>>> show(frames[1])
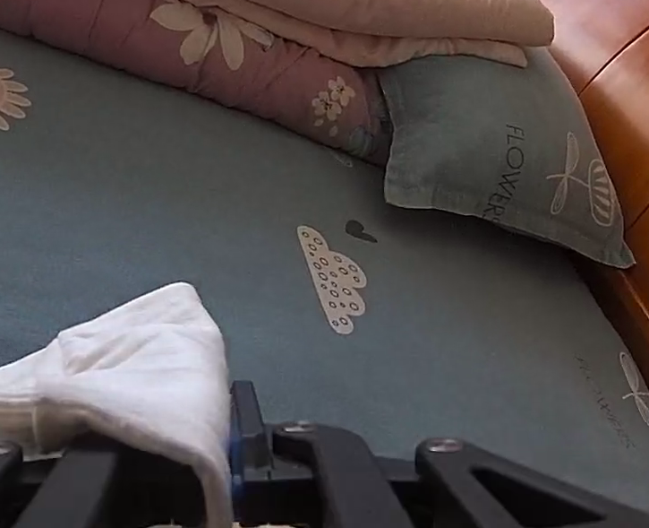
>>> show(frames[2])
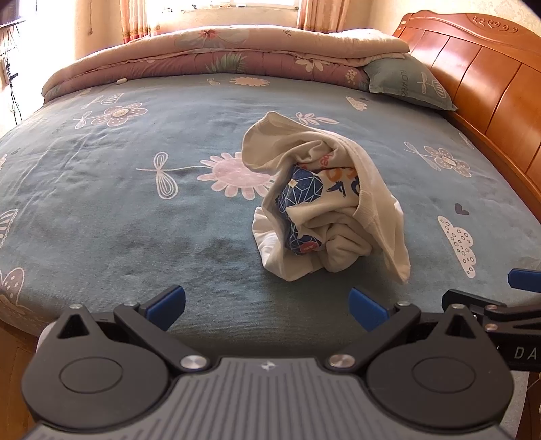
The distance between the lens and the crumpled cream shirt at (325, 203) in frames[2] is 22.9 centimetres.
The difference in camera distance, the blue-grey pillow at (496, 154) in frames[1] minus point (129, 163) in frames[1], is 20.0 centimetres.
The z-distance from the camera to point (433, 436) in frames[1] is 54.8 centimetres.
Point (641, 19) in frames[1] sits 105.9 centimetres from the camera.
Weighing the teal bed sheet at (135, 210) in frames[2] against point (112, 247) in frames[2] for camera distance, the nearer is point (112, 247) in frames[2].
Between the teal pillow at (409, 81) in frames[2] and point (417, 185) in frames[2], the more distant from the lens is the teal pillow at (409, 81) in frames[2].
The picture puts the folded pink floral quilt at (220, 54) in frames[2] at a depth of 86.1 centimetres.
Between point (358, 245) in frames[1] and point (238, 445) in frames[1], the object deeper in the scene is point (358, 245) in frames[1].
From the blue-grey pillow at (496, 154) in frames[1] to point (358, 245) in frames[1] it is 23.0 centimetres.
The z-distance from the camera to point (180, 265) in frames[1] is 53.0 centimetres.
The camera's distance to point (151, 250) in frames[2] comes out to 29.0 centimetres.
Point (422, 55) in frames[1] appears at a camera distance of 85.5 centimetres.
